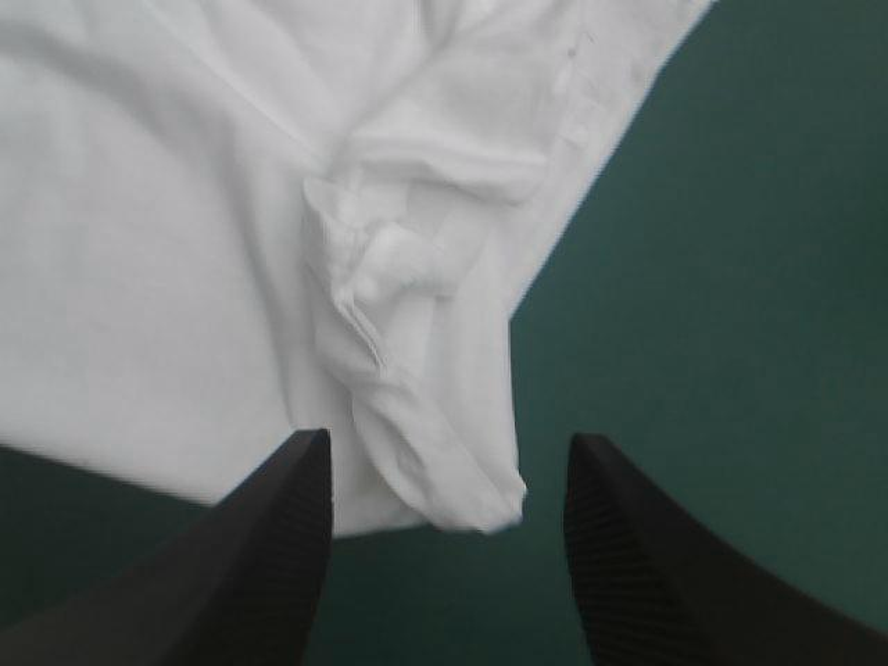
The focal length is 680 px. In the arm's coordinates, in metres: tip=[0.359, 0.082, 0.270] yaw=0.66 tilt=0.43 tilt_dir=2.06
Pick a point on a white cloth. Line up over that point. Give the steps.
White cloth: at (285, 214)
Going straight down, the gripper lands at: (412, 400)
Error right in the image ≈ -0.058 m
Error up in the image ≈ 0.080 m
Image right, in the arm's axes = (cos(yaw), sin(yaw)) = (cos(0.66), sin(0.66)) = (0.790, 0.613)
Image up, in the arm's axes = (-sin(yaw), cos(yaw)) = (-0.613, 0.790)
Move = error right × image right + error up × image up = -0.058 × (0.790, 0.613) + 0.080 × (-0.613, 0.790) = (-0.095, 0.028) m
New position = tip + move = (0.359, 0.082) + (-0.095, 0.028) = (0.264, 0.110) m
Length of the move = √((-0.095)² + 0.028²) = 0.099 m
Lined up to begin with (within 0.02 m)? 0.099 ≥ 0.02, so no
